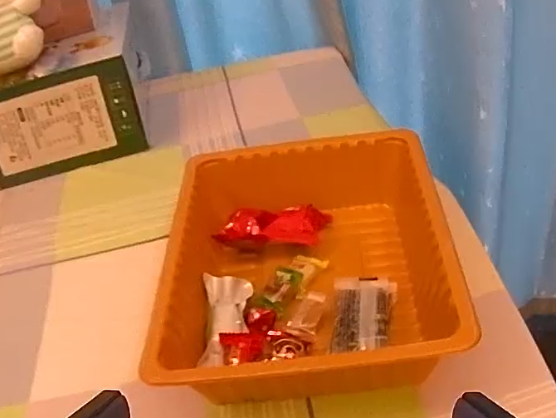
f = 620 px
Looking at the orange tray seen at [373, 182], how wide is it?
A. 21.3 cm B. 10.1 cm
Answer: A
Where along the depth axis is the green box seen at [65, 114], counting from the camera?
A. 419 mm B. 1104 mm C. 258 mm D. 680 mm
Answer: D
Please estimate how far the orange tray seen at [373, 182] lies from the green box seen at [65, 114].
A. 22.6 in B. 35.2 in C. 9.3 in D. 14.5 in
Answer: D
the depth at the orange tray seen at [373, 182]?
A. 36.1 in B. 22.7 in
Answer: B
